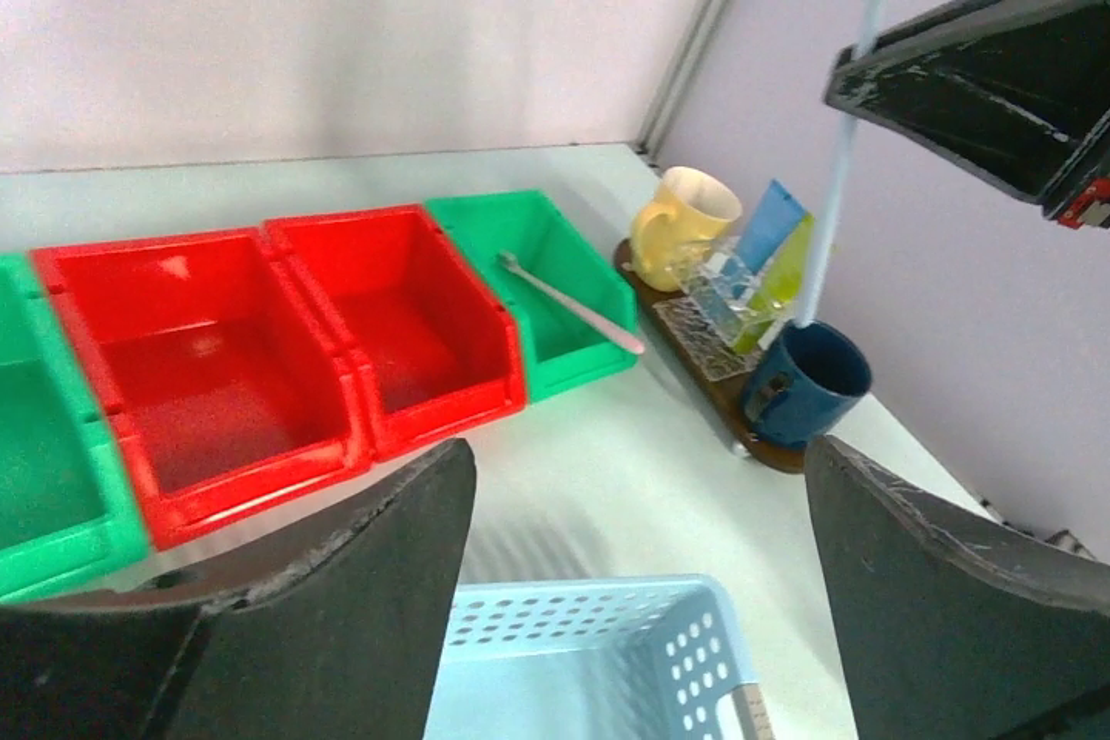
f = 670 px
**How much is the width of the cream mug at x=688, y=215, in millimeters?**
68 millimeters.

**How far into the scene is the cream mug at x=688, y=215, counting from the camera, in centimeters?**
59.5 centimeters.

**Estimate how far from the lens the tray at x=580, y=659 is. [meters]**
0.418 meters.

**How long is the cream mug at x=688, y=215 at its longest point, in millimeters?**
121 millimeters.

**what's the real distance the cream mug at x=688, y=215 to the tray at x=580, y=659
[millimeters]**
375 millimeters.

